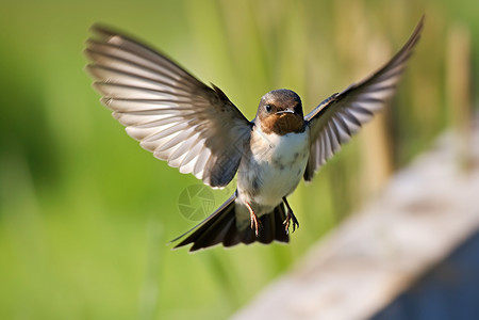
The depth of the bird is 0.77 m.
